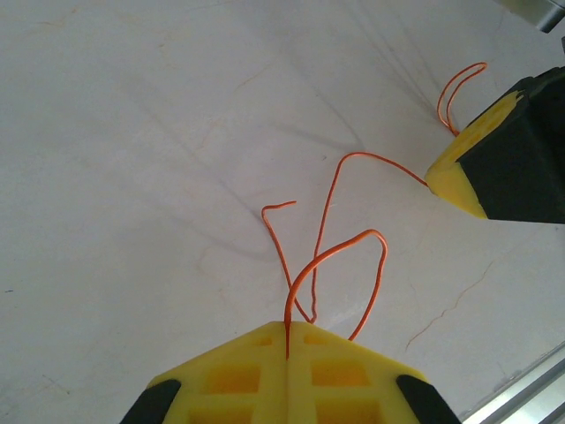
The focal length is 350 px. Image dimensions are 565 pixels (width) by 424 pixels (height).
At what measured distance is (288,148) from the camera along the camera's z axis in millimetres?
205

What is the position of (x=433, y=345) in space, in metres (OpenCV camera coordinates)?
(0.101, 0.090, 0.231)

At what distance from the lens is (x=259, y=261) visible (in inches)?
7.66

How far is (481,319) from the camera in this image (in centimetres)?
24.6

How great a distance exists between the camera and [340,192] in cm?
21.5

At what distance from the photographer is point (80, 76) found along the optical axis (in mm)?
170

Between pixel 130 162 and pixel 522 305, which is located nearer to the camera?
pixel 130 162

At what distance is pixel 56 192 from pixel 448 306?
0.245 m

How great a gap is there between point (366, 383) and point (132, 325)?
141 millimetres

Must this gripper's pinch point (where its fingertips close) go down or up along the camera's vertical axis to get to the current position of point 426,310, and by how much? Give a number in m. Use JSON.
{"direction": "down", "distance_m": 0.031}

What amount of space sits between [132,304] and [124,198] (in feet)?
0.174

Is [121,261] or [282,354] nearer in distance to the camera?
[282,354]

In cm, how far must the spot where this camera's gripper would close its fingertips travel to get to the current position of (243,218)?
10.7

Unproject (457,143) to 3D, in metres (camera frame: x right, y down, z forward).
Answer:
(0.099, -0.039, 0.196)

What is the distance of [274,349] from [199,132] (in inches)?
5.56

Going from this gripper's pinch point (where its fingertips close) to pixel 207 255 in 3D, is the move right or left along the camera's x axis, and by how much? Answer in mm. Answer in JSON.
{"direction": "left", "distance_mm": 42}

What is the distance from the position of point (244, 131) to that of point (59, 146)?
9.3 cm

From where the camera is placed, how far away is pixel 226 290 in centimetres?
18.7

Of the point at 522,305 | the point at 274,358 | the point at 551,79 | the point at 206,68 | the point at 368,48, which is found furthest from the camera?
the point at 522,305

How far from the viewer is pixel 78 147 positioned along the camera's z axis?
16.8cm

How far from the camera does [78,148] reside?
0.168 m

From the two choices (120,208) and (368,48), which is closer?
(120,208)

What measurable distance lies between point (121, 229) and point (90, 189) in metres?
0.024

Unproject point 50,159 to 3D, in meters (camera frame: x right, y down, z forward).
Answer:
(-0.111, -0.025, 0.164)

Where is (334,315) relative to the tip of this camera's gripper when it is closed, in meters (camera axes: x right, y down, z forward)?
(0.029, 0.028, 0.114)

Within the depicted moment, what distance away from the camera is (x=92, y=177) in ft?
0.555

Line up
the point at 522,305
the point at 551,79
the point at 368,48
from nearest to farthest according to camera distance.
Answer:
the point at 551,79, the point at 368,48, the point at 522,305
